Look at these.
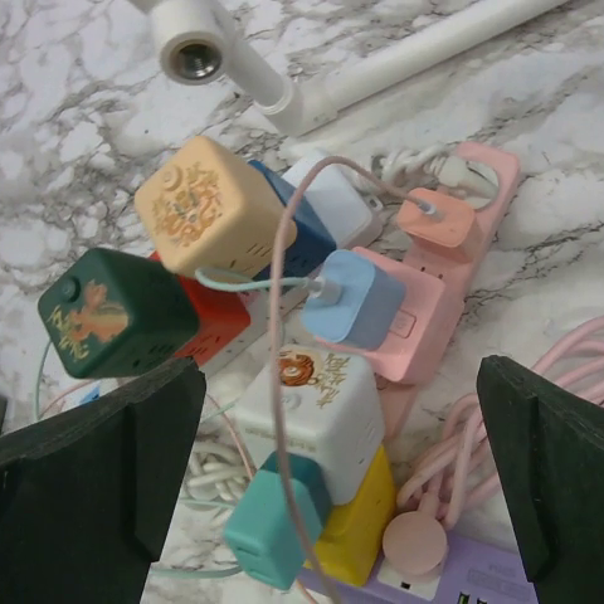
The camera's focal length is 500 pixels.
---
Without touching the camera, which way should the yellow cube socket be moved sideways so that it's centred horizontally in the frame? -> right
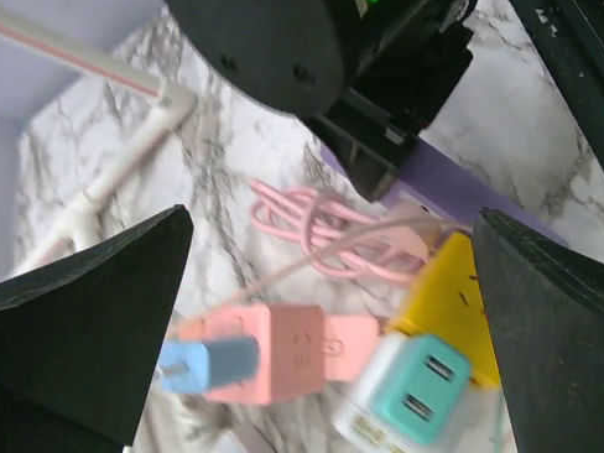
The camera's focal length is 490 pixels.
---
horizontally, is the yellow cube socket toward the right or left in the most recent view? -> right
